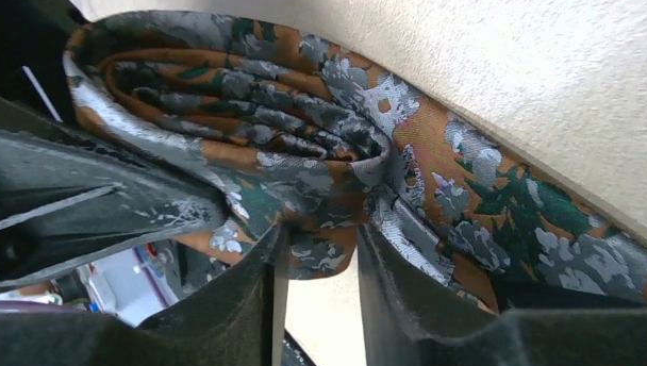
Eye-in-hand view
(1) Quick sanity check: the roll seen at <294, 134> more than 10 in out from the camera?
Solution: No.
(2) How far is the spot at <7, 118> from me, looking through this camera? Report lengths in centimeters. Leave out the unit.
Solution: 13.1
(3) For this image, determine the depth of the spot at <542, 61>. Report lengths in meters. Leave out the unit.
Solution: 0.104
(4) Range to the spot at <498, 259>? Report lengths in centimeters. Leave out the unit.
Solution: 13.0
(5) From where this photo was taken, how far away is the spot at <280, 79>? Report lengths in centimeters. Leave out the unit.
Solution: 15.7
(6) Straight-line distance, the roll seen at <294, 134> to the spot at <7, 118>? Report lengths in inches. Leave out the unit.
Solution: 3.3
